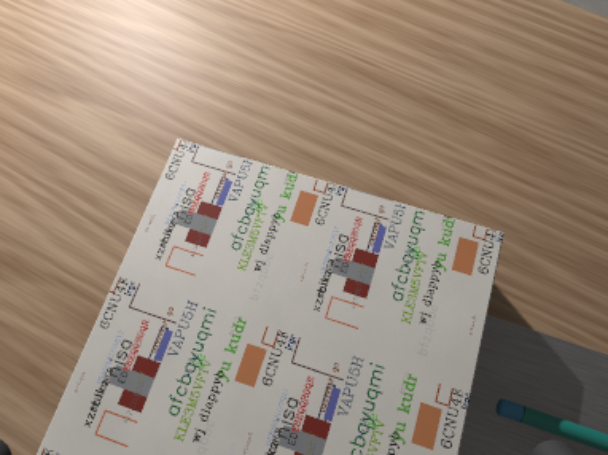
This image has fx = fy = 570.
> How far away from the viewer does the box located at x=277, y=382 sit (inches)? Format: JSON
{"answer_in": 12.0}
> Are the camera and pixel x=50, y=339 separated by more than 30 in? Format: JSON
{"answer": false}
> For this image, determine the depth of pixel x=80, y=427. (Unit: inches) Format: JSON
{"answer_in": 11.6}
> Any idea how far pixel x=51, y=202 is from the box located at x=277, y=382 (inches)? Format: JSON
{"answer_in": 8.4}
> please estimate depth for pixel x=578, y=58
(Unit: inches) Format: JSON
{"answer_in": 17.6}
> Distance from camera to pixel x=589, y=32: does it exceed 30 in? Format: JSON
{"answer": false}
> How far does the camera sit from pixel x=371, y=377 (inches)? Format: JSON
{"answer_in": 12.1}
